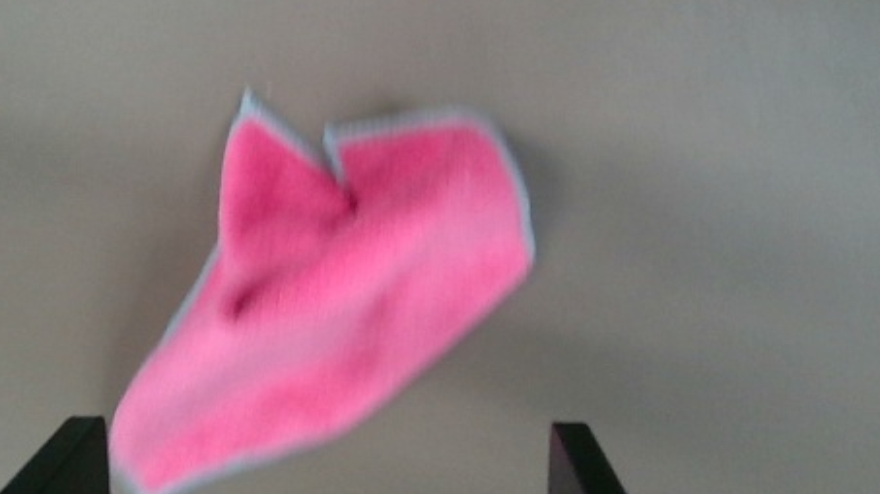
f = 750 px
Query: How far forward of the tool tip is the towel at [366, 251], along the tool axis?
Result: around 13 centimetres
